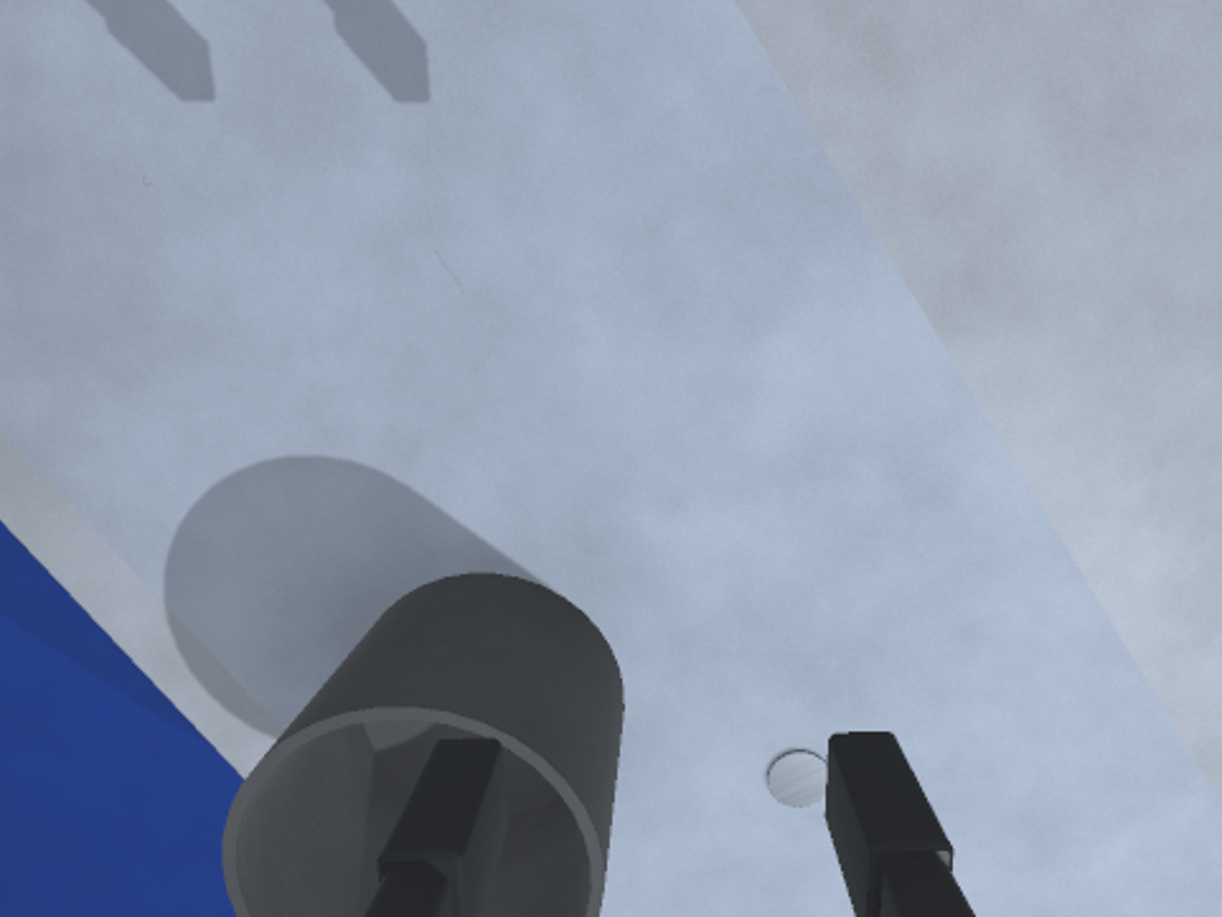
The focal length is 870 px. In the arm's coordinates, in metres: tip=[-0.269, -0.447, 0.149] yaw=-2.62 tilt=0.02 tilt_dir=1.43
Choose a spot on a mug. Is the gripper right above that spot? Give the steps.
Mug: pixel (362, 776)
Going straight down, the gripper lands at: (671, 451)
Offset right in the image ≈ -0.095 m
Offset up in the image ≈ -0.098 m
Image right, in the arm's axes = (cos(yaw), sin(yaw)) = (cos(-2.62), sin(-2.62)) = (-0.867, -0.498)
Image up, in the arm's axes = (-sin(yaw), cos(yaw)) = (0.498, -0.867)
Move = offset right × image right + offset up × image up = -0.095 × (-0.867, -0.498) + (-0.098) × (0.498, -0.867) = (0.034, 0.132) m
Goal = tip + move = (-0.269, -0.447) + (0.034, 0.132) = (-0.235, -0.315) m
Distance to move = √(0.034² + 0.132²) = 0.136 m
Lined up (within 0.02 m)? 0.136 ≥ 0.02, so no
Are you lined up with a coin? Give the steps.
Coin: pixel (799, 778)
Going straight down, the gripper lands at: (671, 451)
Offset right in the image ≈ 0.042 m
Offset up in the image ≈ -0.110 m
Image right, in the arm's axes = (cos(yaw), sin(yaw)) = (cos(-2.62), sin(-2.62)) = (-0.867, -0.498)
Image up, in the arm's axes = (-sin(yaw), cos(yaw)) = (0.498, -0.867)
Move = offset right × image right + offset up × image up = 0.042 × (-0.867, -0.498) + (-0.110) × (0.498, -0.867) = (-0.091, 0.074) m
Goal = tip + move = (-0.269, -0.447) + (-0.091, 0.074) = (-0.360, -0.373) m
Distance to move = √((-0.091)² + 0.074²) = 0.117 m
Lined up (within 0.02 m)? 0.117 ≥ 0.02, so no
